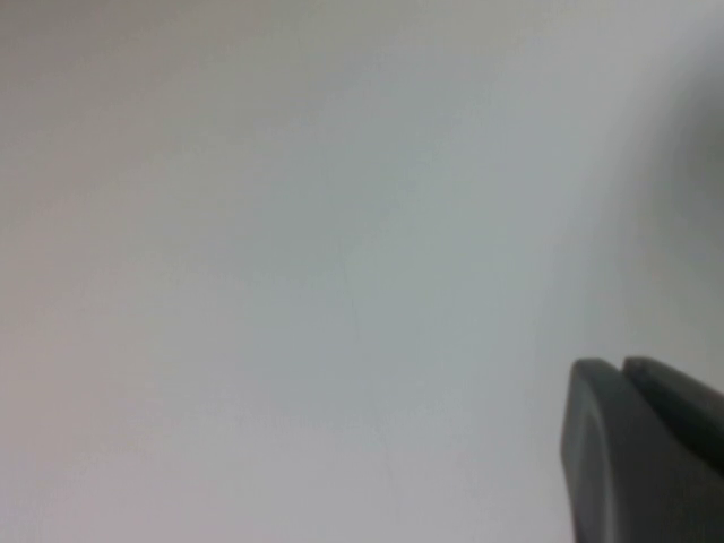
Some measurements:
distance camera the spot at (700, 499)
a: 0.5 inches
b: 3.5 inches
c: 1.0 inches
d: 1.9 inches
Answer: d
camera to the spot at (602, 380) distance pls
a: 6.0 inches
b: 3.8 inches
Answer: b
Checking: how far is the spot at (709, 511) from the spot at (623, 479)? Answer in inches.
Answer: 0.2 inches
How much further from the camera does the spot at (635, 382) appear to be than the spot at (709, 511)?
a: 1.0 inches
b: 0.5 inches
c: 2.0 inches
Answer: c
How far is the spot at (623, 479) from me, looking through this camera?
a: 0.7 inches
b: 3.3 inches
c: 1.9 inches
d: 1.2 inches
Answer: c
